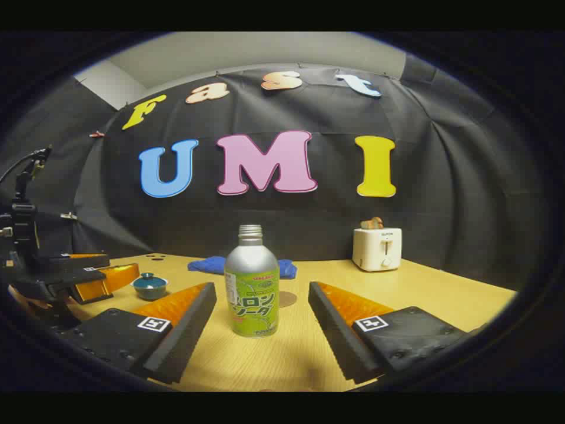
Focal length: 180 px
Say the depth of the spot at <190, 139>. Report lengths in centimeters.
60.4 cm

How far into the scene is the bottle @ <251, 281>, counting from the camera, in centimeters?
17.3 cm

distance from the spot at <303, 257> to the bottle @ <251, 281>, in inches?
20.4 in

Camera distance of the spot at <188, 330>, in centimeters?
6.3 cm

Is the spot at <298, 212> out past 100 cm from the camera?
No

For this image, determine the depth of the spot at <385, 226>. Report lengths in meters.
0.640 m

